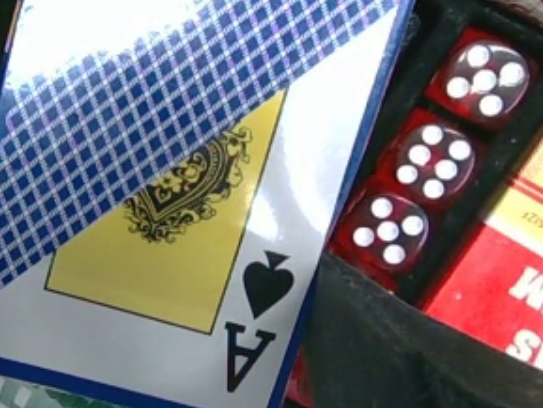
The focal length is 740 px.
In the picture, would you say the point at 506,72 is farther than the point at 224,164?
Yes

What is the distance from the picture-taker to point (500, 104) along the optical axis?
0.542 ft

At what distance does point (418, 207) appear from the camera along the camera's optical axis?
17.0 centimetres

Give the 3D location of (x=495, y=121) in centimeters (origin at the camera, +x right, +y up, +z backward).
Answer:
(4.7, 1.8, -16.8)

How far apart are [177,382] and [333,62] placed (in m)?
0.06

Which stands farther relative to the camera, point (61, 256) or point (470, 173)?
point (470, 173)

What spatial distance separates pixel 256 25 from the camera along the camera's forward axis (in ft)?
0.41

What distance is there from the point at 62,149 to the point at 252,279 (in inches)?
1.59

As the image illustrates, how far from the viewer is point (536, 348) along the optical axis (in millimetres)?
172

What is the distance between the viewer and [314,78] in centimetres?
12.8

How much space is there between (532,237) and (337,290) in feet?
0.21

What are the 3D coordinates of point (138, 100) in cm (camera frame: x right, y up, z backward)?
(-2.3, 1.7, -12.2)

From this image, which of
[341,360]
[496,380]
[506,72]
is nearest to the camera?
[496,380]

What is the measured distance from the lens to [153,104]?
0.404 feet

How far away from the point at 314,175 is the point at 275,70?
0.064 feet

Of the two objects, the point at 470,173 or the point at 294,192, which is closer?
the point at 294,192

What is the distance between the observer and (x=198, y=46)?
0.12 metres

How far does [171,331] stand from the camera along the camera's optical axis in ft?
0.43

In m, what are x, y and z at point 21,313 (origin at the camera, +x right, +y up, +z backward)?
(-0.044, -0.019, -0.125)

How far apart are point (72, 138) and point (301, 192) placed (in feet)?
0.13

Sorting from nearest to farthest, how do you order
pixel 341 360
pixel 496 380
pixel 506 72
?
1. pixel 496 380
2. pixel 341 360
3. pixel 506 72

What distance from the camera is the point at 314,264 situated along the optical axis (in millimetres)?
134
